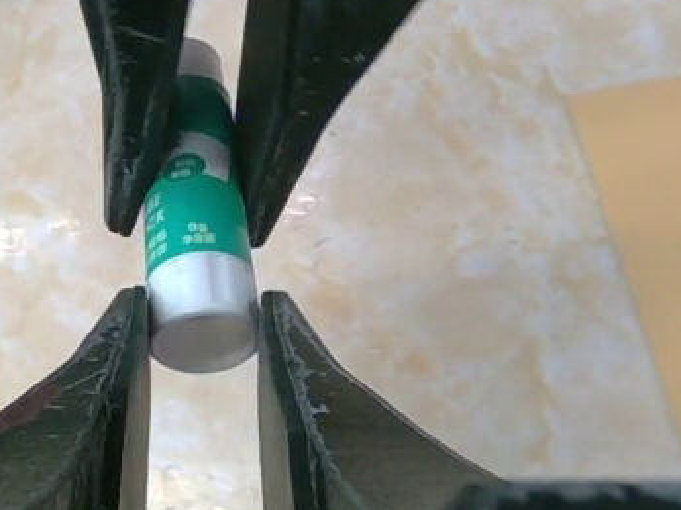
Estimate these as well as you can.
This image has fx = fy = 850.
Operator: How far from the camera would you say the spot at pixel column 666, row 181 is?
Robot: 412 millimeters
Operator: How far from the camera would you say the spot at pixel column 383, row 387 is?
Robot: 383 millimeters
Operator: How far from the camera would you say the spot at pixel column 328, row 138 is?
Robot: 429 millimeters
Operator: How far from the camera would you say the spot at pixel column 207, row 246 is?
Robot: 141 millimeters
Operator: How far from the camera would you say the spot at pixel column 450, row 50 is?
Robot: 444 millimeters
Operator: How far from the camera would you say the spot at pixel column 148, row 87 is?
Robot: 134 millimeters
